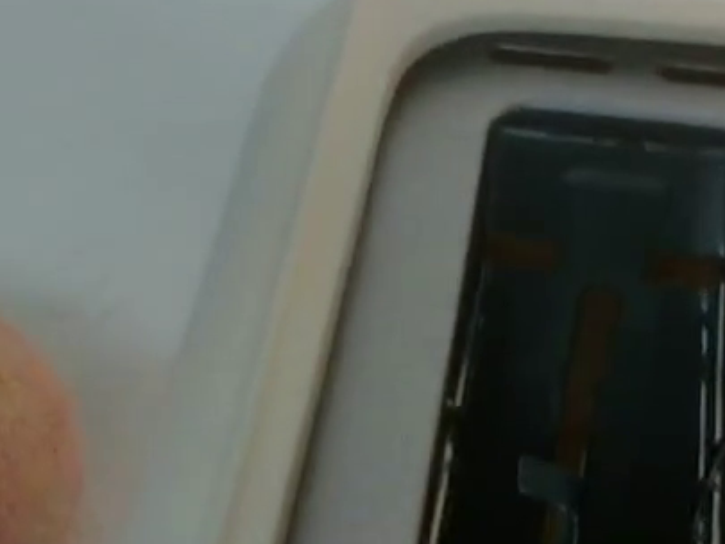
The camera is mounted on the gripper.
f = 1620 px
**Question:** How far does the camera sit from point (x=441, y=364)?
**Answer:** around 16.2 cm

**Question:** How far back from the lens is point (x=151, y=335)?
**Answer:** around 37.9 cm

**Question:** What's farther from the viewpoint: point (x=52, y=281) or point (x=265, y=308)?
**Answer:** point (x=52, y=281)

**Question:** What is the Euclidean distance between point (x=151, y=335) and point (x=219, y=346)?
**Answer:** around 22.6 cm

**Question:** Distance of point (x=351, y=360) from the lens?
**Answer:** around 16.0 cm

**Question:** Find the distance between point (x=618, y=301) and the camera.
**Answer:** around 17.5 cm

